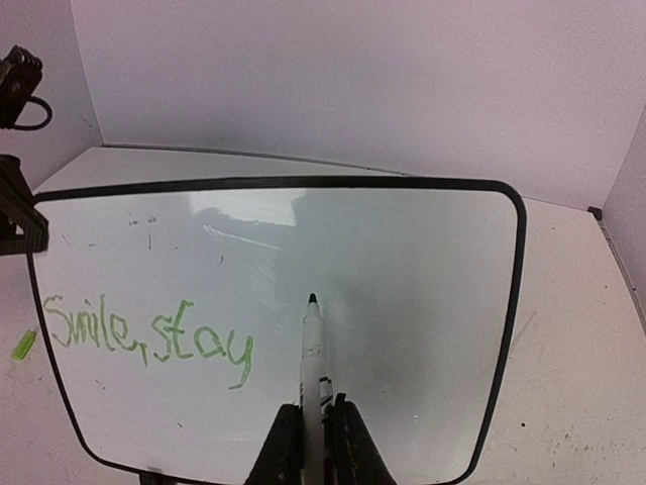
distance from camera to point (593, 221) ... 0.46 m.
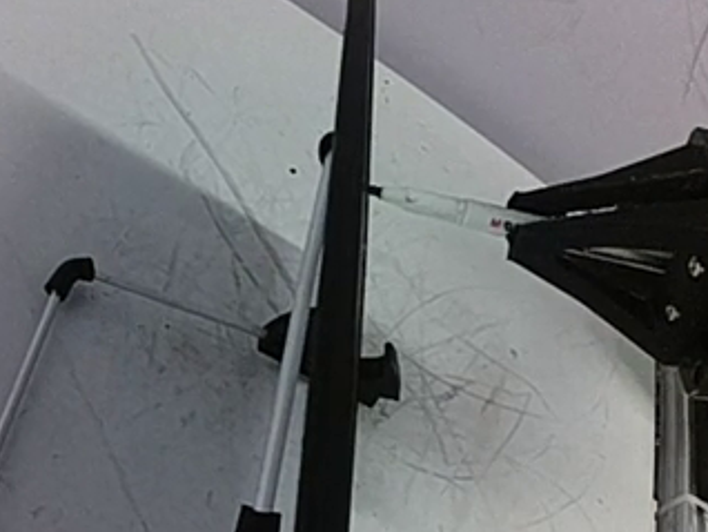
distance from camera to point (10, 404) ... 0.27 m.
